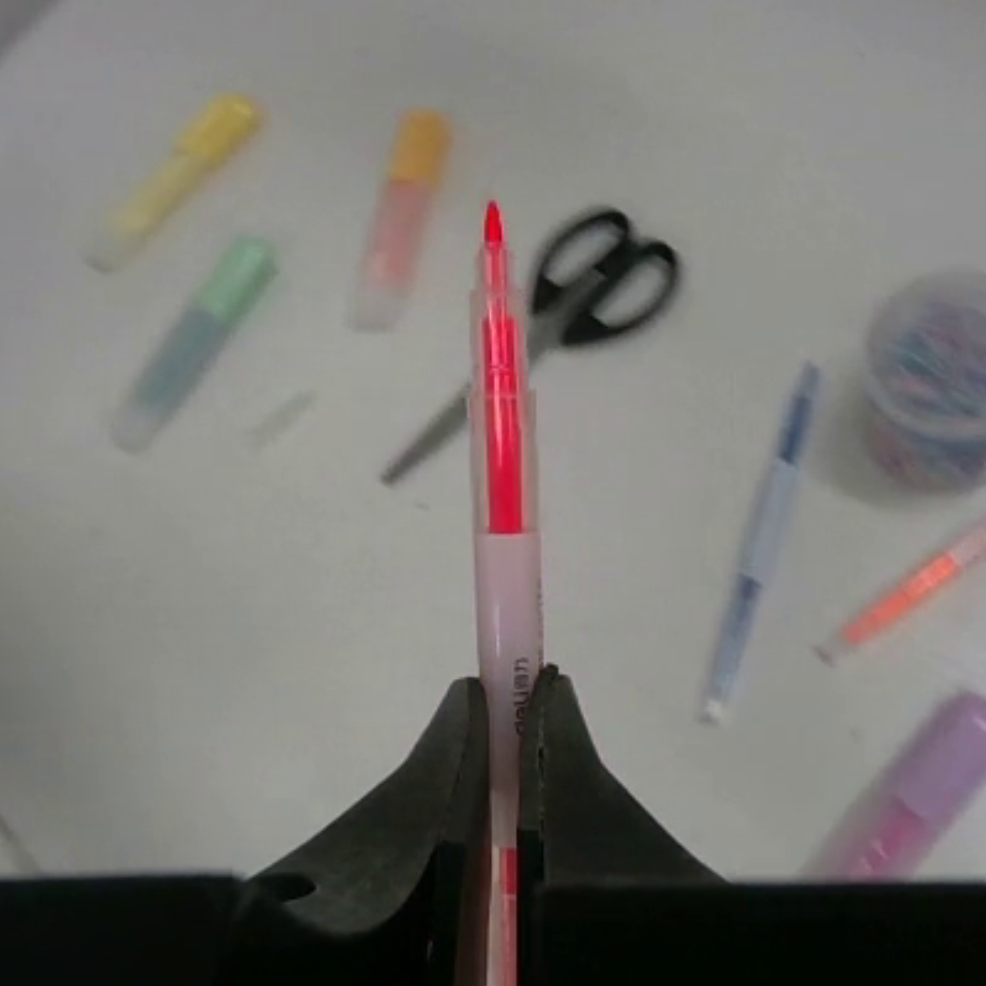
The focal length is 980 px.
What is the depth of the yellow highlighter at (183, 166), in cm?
53.1
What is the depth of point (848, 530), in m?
0.359
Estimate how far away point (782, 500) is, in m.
0.368
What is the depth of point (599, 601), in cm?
37.6
